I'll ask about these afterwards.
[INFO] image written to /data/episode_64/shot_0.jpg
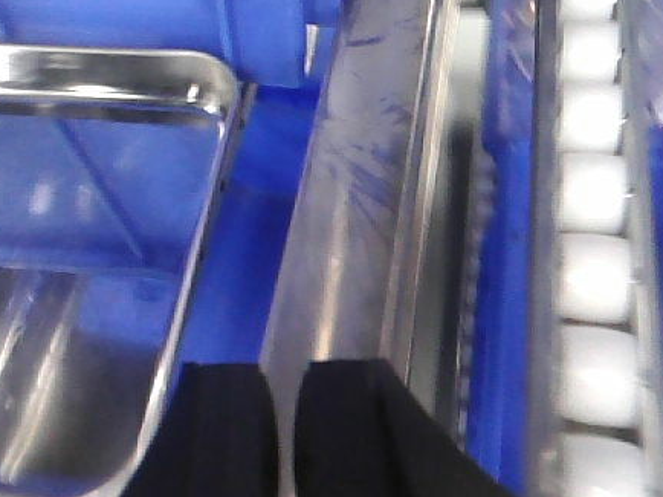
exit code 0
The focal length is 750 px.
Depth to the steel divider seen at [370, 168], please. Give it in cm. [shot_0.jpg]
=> 27.2 cm.
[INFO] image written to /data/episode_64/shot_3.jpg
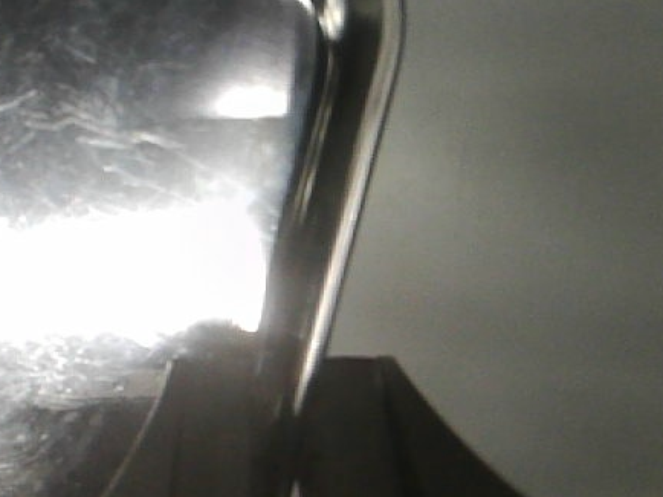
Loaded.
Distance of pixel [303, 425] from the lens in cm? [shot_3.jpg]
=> 10.1 cm.
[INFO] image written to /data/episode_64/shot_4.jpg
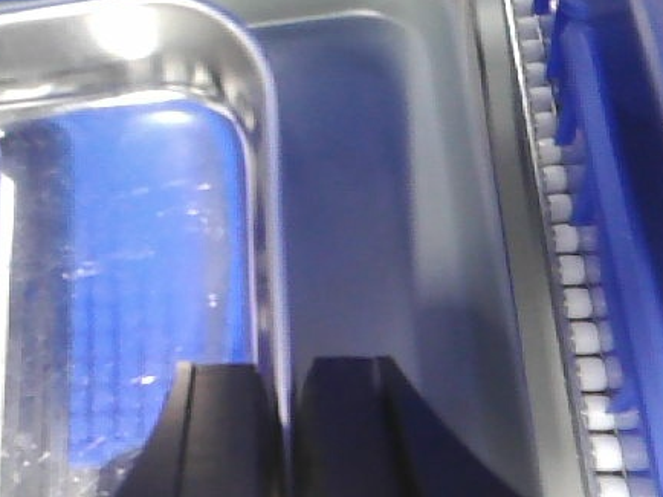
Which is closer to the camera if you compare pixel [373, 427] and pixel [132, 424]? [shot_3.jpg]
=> Pixel [373, 427].
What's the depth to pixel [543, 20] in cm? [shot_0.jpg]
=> 33.6 cm.
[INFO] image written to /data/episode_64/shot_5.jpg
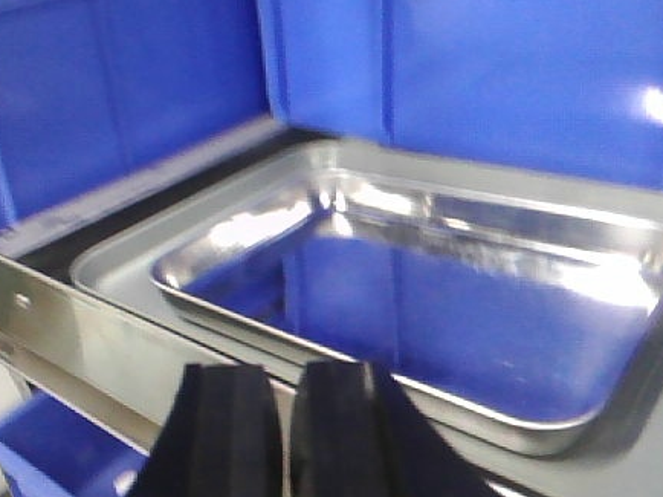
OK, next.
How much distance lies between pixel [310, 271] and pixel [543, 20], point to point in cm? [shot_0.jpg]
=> 16.9 cm.
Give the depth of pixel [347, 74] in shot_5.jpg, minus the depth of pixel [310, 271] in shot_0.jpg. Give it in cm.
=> 31.6 cm.
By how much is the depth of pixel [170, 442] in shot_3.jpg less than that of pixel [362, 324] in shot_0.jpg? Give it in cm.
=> 15.0 cm.
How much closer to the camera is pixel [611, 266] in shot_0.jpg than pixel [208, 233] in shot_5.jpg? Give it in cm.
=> 23.1 cm.
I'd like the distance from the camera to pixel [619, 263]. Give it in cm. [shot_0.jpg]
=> 26.5 cm.
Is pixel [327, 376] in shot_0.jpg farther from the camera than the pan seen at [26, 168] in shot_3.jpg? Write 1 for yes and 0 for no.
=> 0
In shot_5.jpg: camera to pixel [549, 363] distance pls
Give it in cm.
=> 37.4 cm.
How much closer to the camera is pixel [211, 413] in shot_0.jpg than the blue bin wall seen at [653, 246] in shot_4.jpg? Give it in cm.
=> 11.0 cm.
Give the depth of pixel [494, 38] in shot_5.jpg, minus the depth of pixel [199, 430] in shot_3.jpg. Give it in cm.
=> 38.3 cm.
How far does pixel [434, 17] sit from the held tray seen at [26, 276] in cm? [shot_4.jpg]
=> 15.4 cm.
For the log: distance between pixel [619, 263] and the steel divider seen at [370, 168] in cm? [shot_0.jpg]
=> 8.9 cm.
